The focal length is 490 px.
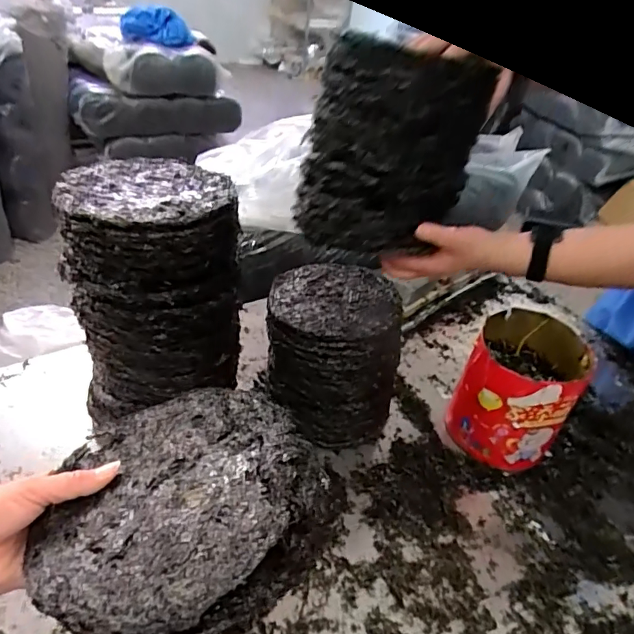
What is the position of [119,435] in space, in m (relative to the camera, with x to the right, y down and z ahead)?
(-0.162, 0.097, 0.401)

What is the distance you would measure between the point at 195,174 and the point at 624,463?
79.3 cm

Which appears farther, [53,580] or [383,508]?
[383,508]

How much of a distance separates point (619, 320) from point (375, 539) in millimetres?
714

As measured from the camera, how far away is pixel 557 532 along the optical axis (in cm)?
67.2

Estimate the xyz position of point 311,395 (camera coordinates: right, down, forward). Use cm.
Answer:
(-0.8, 11.6, 71.7)

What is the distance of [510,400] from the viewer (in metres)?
0.665

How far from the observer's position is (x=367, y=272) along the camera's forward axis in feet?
2.635

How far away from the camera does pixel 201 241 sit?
0.537m

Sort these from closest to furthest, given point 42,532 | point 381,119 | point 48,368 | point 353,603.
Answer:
point 42,532 → point 381,119 → point 353,603 → point 48,368

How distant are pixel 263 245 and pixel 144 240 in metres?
0.623

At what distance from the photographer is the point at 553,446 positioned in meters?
0.791

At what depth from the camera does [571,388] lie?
657 mm

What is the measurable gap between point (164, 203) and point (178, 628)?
0.418m

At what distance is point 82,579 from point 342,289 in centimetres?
55.1

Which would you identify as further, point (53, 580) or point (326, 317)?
point (326, 317)

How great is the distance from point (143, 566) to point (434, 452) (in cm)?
54.3

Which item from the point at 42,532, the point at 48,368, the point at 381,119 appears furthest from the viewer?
the point at 48,368

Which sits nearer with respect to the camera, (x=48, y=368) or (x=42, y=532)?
(x=42, y=532)

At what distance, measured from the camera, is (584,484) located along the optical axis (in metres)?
0.742

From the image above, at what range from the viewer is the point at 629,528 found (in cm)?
69.1

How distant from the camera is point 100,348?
2.044ft

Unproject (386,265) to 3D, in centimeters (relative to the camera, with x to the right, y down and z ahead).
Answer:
(9.0, -6.7, 63.1)
